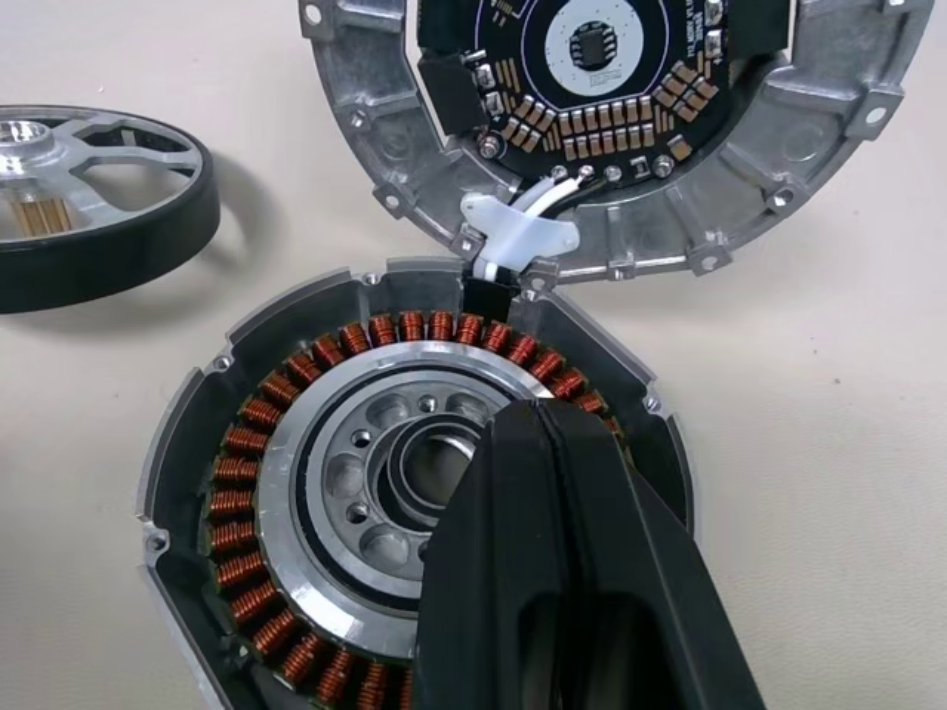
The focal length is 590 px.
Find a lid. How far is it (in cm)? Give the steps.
Pixel: (678, 126)
Edge pixels: (348, 142), (860, 142)
Apparent size = 860 - 348 = 512 px
Real size: about 8.7 cm
Distance = focal length * real size / apparent size = 590 * 8.7 / 512 = 10.0 cm
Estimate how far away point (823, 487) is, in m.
0.124
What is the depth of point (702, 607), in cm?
5.7
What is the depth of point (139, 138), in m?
0.167
